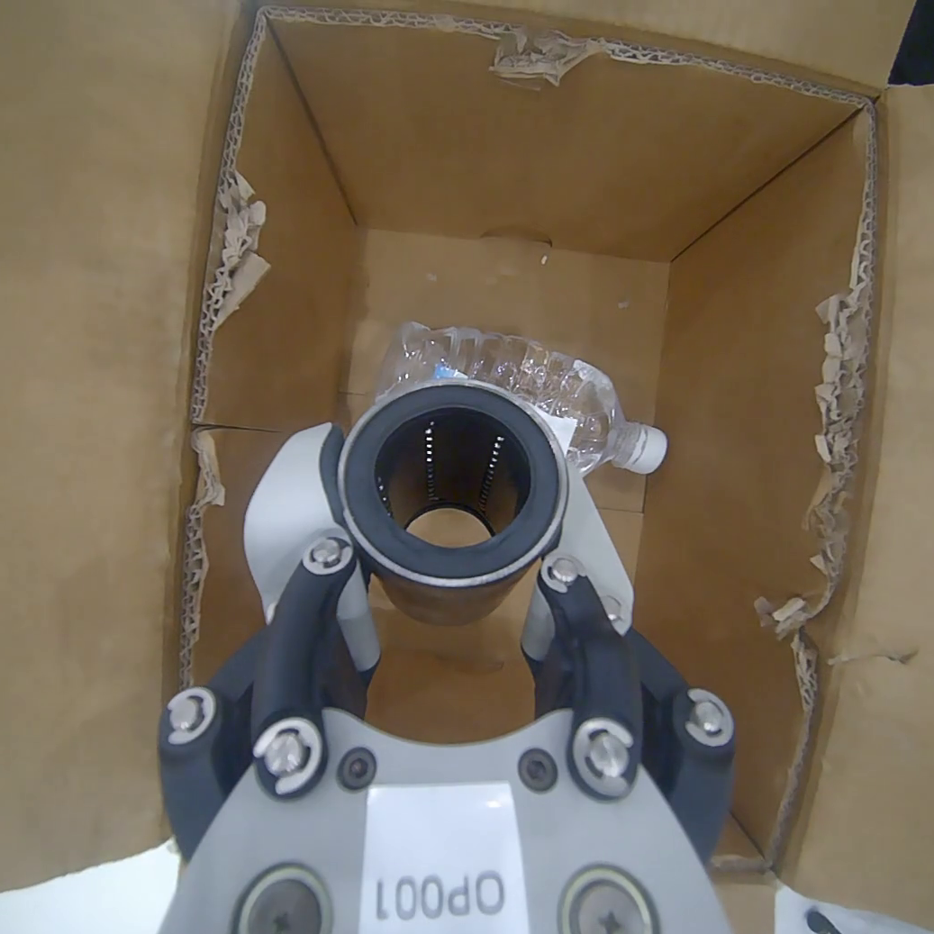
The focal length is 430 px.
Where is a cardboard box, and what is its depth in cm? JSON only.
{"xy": [665, 213], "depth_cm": 23.6}
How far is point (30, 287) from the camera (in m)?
0.108
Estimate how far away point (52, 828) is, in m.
0.120
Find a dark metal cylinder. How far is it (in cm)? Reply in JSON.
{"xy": [445, 444], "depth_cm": 12.2}
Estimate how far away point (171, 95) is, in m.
0.124
